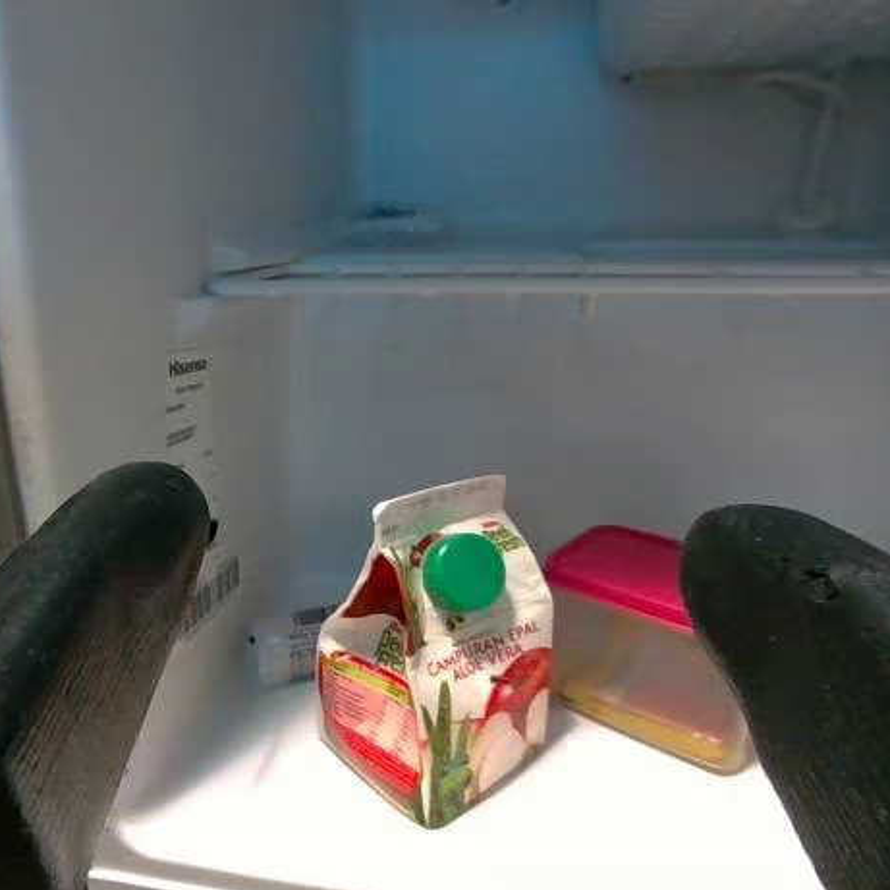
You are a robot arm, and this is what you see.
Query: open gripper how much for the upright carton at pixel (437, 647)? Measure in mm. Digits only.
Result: 90
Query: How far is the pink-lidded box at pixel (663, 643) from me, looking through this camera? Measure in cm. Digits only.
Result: 29.8
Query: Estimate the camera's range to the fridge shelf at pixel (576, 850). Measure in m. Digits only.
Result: 0.270
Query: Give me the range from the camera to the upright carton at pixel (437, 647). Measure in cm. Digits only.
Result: 27.7
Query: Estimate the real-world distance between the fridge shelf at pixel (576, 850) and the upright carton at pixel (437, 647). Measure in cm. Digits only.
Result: 8.5
